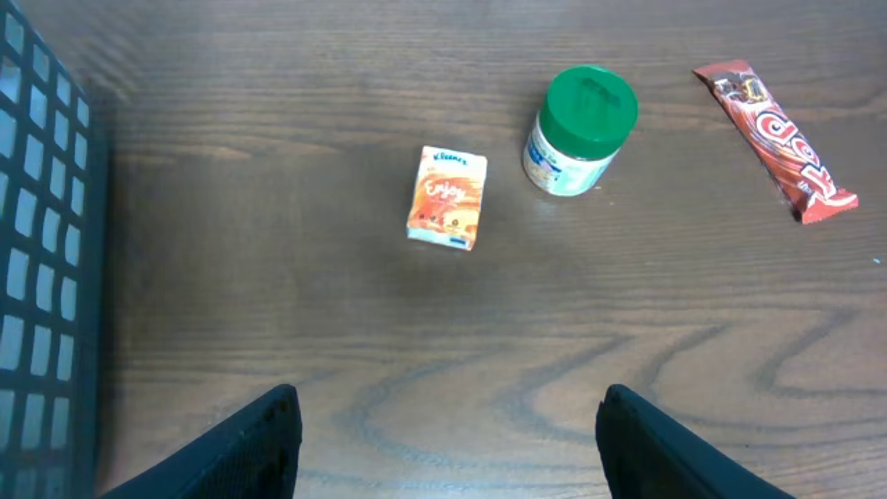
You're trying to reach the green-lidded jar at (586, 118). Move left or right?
Right.
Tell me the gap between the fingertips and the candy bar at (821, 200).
42.4 cm.
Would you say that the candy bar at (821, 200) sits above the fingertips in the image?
Yes.
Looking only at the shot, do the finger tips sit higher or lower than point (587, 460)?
Higher.
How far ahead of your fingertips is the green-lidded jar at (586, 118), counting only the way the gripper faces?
24.8 cm.
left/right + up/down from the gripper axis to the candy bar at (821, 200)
Right by 31.2 cm and down by 5.4 cm.
